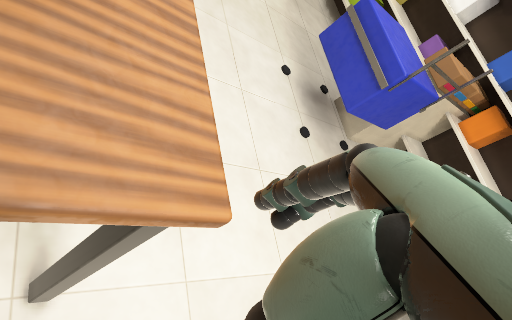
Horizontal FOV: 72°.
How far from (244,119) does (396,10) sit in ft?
7.87

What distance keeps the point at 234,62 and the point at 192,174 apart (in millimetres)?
1985

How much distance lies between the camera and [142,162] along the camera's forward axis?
51.8 cm

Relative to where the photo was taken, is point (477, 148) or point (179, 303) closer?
point (179, 303)

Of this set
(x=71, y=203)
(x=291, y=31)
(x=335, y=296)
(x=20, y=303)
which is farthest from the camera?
(x=291, y=31)

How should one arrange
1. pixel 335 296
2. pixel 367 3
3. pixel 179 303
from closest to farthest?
pixel 335 296 < pixel 179 303 < pixel 367 3

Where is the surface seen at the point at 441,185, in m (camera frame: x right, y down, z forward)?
(0.041, 0.006, 0.077)

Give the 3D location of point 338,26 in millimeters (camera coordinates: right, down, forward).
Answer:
(599, -969, 2547)

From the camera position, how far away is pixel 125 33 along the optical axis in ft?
2.01

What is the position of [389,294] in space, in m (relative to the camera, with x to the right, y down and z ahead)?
(0.027, 0.027, 0.071)

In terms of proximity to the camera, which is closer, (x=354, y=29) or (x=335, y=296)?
(x=335, y=296)

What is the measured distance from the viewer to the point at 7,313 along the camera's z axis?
39.66 inches

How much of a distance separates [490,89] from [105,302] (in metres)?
3.53

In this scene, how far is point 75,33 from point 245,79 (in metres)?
1.94

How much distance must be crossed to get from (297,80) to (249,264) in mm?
1783

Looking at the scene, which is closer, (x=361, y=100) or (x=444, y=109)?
(x=361, y=100)

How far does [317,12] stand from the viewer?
13.711ft

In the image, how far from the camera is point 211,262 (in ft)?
5.13

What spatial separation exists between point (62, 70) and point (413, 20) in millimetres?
4167

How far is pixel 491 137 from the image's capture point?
2963 mm

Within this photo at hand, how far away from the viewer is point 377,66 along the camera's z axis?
224.7 centimetres

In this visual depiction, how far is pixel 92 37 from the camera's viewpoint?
559mm

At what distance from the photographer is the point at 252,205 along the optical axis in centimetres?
191.2
